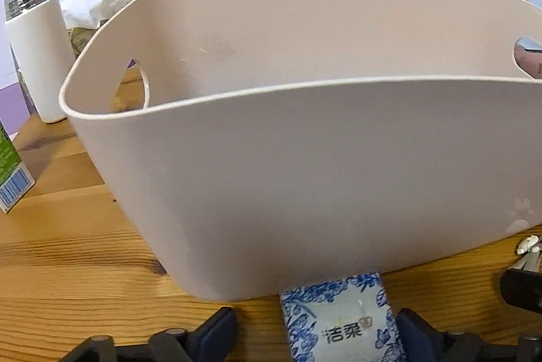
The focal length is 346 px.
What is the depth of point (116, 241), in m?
0.190
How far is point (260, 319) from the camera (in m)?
0.160
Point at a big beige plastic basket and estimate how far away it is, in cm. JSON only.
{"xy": [317, 170], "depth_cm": 9.7}
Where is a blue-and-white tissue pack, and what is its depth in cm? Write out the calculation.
Location: (349, 342)
Edges: (292, 359), (399, 335)
Size in pixels = sqrt((399 - 292)**2 + (359 - 335)**2) = 110 px
Actual size ~ 4.4 cm
Distance = focal length * actual size / size in pixels = 346 * 4.4 / 110 = 13.8 cm
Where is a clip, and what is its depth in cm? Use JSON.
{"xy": [538, 247], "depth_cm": 17.7}
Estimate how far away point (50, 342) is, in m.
0.145
